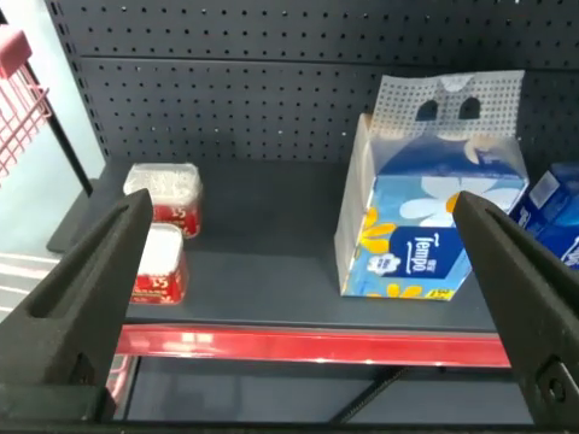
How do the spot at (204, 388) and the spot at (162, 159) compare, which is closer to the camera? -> the spot at (162, 159)
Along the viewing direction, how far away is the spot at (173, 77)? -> about 54.0 cm
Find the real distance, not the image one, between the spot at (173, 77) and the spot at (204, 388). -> about 57.8 cm
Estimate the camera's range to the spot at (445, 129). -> about 36.3 cm
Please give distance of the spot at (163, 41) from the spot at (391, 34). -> about 29.0 cm
